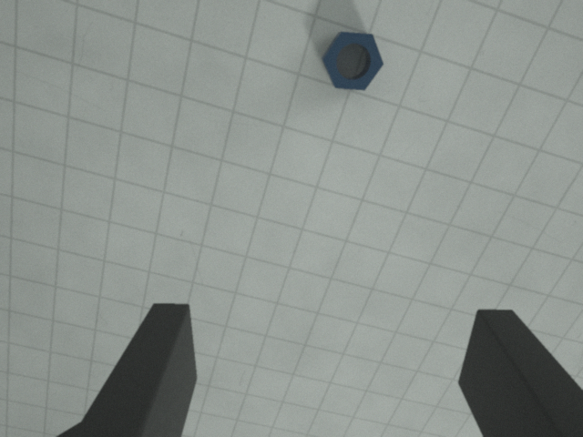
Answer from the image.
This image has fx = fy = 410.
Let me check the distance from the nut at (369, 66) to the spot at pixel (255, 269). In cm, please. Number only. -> 10.2
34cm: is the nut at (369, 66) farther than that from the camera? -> No.
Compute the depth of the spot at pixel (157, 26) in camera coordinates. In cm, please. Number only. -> 15.2
